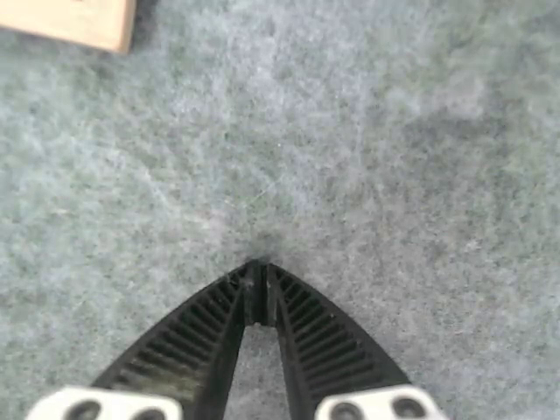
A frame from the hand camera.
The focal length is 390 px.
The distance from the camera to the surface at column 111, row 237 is 11.2cm.
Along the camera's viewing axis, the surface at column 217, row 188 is 11.2cm out.
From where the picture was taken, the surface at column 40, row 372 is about 12.0cm away.
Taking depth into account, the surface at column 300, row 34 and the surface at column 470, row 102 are 5.2cm apart.
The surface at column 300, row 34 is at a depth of 10.5cm.
